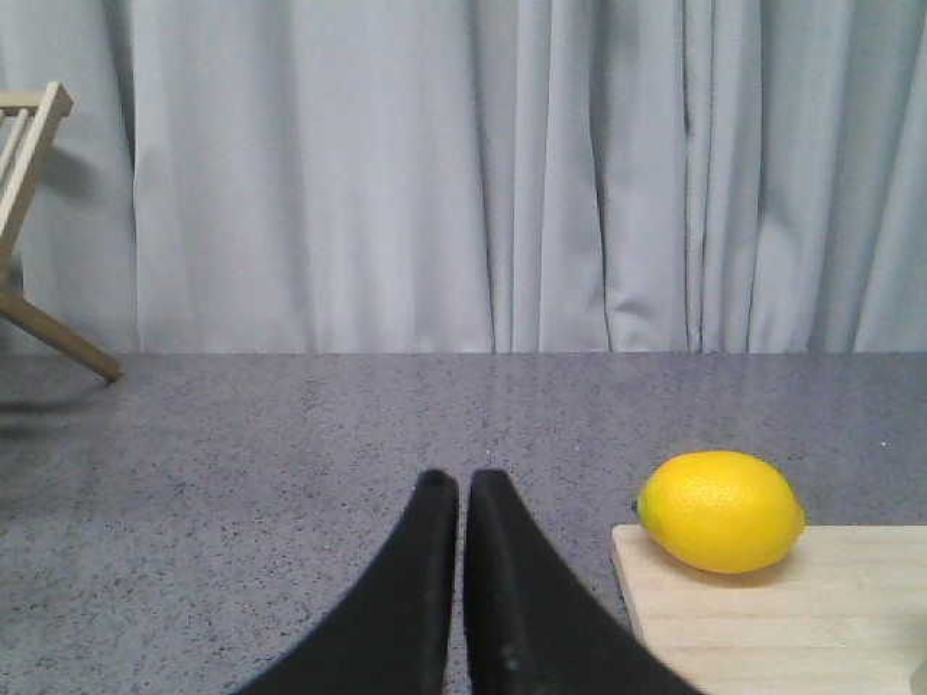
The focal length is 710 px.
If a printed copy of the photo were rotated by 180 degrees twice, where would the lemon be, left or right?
right
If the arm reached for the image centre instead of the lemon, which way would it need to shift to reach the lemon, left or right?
right
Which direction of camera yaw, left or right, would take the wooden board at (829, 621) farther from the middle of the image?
left
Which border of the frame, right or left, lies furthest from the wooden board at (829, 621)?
left
